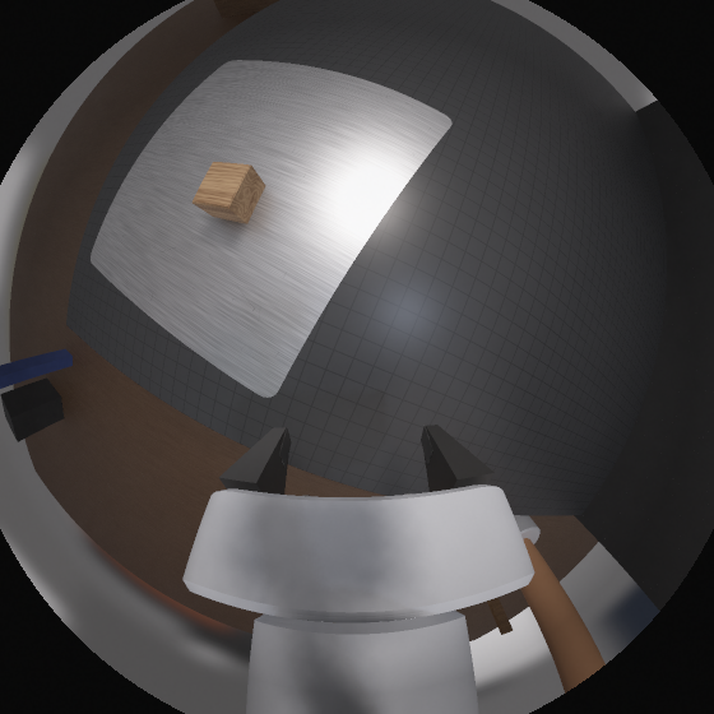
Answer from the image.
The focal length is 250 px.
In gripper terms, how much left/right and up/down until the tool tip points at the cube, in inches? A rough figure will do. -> left 3 inches / up 5 inches
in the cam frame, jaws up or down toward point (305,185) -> up
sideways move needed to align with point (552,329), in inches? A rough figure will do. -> right 8 inches
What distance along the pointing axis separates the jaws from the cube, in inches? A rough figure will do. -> about 3 inches
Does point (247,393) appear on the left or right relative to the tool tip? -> left
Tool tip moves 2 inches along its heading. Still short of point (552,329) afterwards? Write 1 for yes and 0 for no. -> 1
